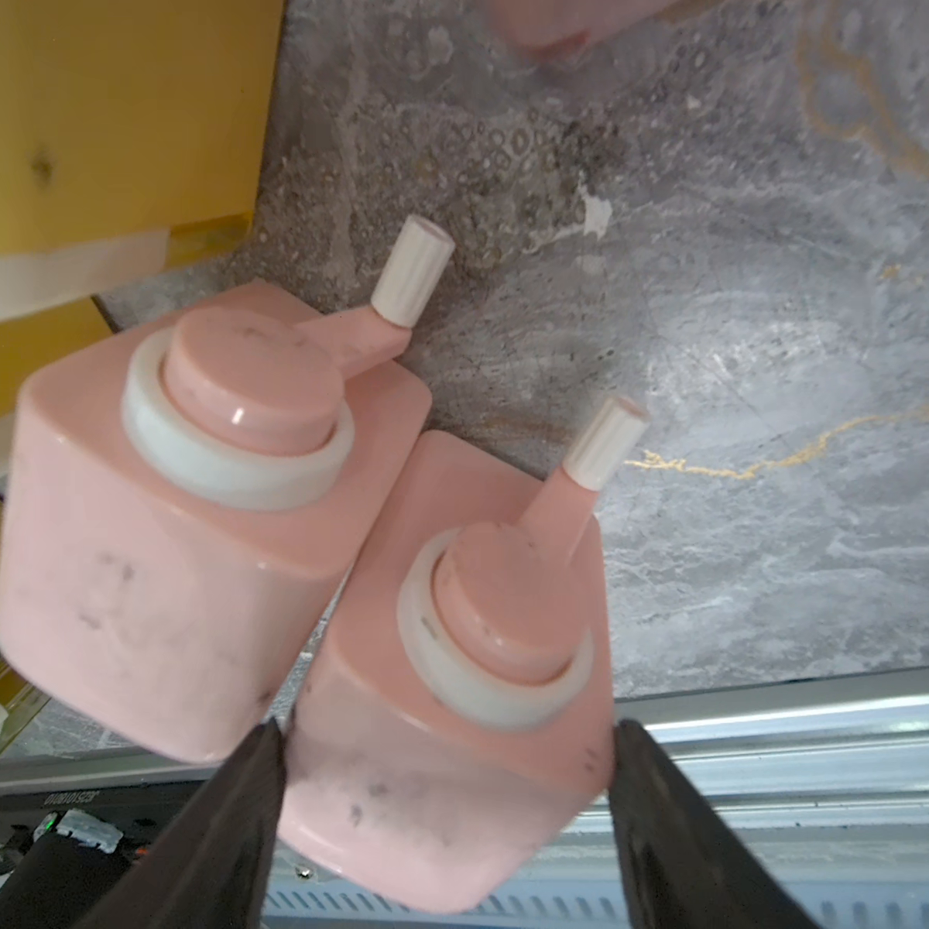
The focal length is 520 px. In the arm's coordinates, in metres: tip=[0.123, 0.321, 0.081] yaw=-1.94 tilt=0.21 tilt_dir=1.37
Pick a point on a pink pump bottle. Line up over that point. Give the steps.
Pink pump bottle: pixel (213, 443)
Where the gripper would land: (452, 754)
Offset right in the picture: about -0.037 m
Offset up in the picture: about 0.056 m
Picture right, in the arm's axes = (cos(yaw), sin(yaw)) = (cos(-1.94), sin(-1.94)) = (-0.361, -0.933)
Picture up, in the arm's axes = (-sin(yaw), cos(yaw)) = (0.933, -0.361)
Move = offset right * picture right + offset up * picture up = -0.037 * (-0.361, -0.933) + 0.056 * (0.933, -0.361) = (0.066, 0.014) m
New position = tip + move = (0.123, 0.321) + (0.066, 0.014) = (0.189, 0.335) m
Length of the move = sqrt(0.066^2 + 0.014^2) = 0.067 m
Lined up to begin with (within 0.02 m)? 0.067 >= 0.02, so no
